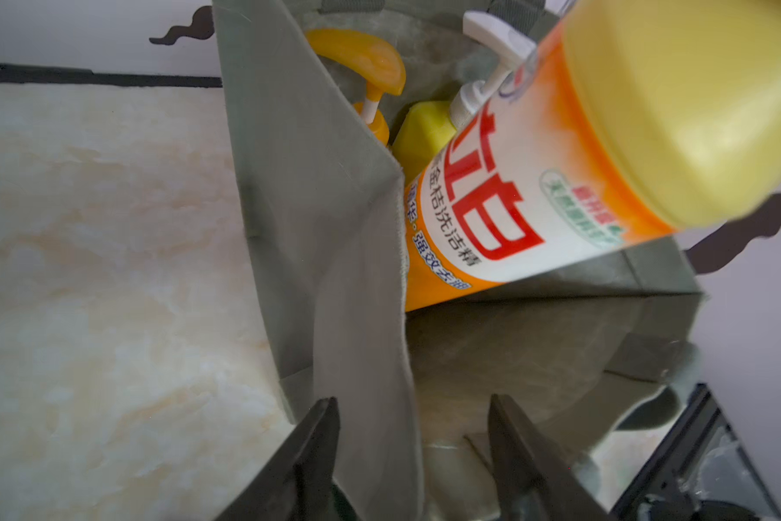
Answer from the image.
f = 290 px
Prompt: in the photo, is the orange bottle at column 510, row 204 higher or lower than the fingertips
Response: Higher

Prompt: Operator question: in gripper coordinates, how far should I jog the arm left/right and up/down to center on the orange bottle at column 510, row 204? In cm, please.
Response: Right: 2.9 cm, up: 6.1 cm

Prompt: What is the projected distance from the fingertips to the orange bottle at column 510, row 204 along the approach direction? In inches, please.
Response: Approximately 0.8 in

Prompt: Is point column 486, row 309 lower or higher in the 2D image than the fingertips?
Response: Higher

